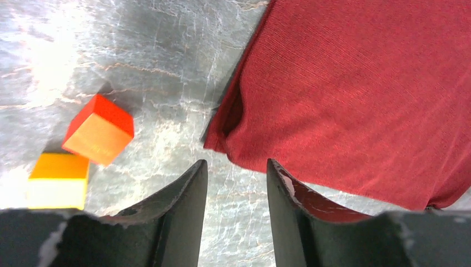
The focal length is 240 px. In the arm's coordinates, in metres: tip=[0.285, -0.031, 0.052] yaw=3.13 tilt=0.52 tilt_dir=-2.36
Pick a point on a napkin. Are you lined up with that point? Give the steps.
Napkin: pixel (361, 94)
Going straight down, the gripper lands at: (217, 136)
Offset right in the image ≈ 0.138 m
Offset up in the image ≈ 0.013 m
Image right, in the arm's axes = (cos(yaw), sin(yaw)) = (cos(3.13), sin(3.13)) = (-1.000, 0.012)
Image up, in the arm's axes = (-sin(yaw), cos(yaw)) = (-0.012, -1.000)
Move = offset right · image right + offset up · image up = 0.138 · (-1.000, 0.012) + 0.013 · (-0.012, -1.000) = (-0.138, -0.011) m
Target = tip + move = (0.285, -0.031) + (-0.138, -0.011) = (0.147, -0.042) m
Length of the move = √((-0.138)² + (-0.011)²) = 0.138 m
Lined up (within 0.02 m)? 0.138 ≥ 0.02, so no
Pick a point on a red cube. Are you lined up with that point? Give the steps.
Red cube: pixel (99, 130)
Going straight down, the gripper lands at: (217, 136)
Offset right in the image ≈ -0.069 m
Offset up in the image ≈ 0.030 m
Image right, in the arm's axes = (cos(yaw), sin(yaw)) = (cos(3.13), sin(3.13)) = (-1.000, 0.012)
Image up, in the arm's axes = (-sin(yaw), cos(yaw)) = (-0.012, -1.000)
Move = offset right · image right + offset up · image up = -0.069 · (-1.000, 0.012) + 0.030 · (-0.012, -1.000) = (0.069, -0.031) m
Target = tip + move = (0.285, -0.031) + (0.069, -0.031) = (0.354, -0.062) m
Length of the move = √(0.069² + (-0.031)²) = 0.076 m
Lined up (within 0.02 m)? 0.076 ≥ 0.02, so no
